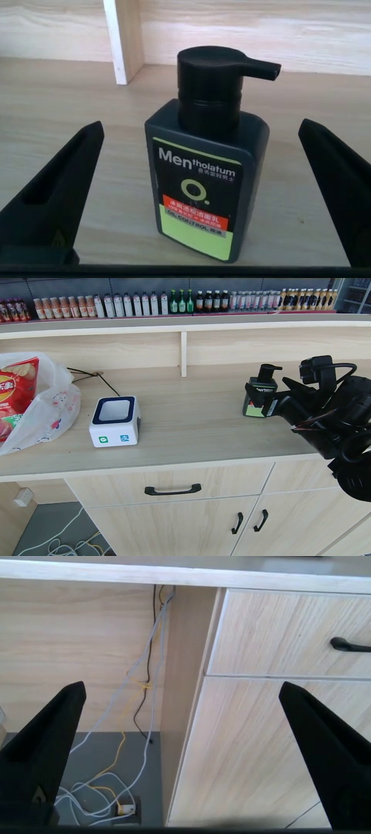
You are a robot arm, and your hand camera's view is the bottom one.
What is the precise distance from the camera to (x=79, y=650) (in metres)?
0.88

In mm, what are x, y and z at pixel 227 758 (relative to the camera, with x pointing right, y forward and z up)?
(84, 526, -128)

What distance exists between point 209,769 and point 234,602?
1.221 ft

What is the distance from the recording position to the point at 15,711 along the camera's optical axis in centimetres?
106.1

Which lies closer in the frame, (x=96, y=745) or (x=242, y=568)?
(x=242, y=568)

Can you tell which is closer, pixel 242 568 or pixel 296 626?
pixel 242 568

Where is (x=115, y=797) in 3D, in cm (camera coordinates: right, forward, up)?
(-27.8, 101.5, -41.2)

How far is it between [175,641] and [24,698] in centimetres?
73.1

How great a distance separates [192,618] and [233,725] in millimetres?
191

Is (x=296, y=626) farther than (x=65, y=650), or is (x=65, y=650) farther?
(x=65, y=650)

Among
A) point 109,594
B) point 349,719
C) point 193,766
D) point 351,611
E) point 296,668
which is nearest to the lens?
point 351,611

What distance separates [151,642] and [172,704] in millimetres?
288

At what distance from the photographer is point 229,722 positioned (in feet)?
1.45

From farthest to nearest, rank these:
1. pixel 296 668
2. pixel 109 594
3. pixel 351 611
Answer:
pixel 109 594 → pixel 296 668 → pixel 351 611

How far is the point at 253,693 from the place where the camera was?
1.297 feet

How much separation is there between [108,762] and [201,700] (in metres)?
0.84

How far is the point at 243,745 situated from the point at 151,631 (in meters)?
0.51

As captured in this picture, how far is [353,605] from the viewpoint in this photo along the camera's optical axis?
0.31 meters

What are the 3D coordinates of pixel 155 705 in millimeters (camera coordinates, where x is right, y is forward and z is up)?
(-124, 1089, -48)

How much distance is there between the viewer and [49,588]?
731 millimetres

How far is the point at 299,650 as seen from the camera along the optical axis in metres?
0.34

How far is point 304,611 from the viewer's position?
0.31 metres

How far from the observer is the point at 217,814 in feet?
2.46
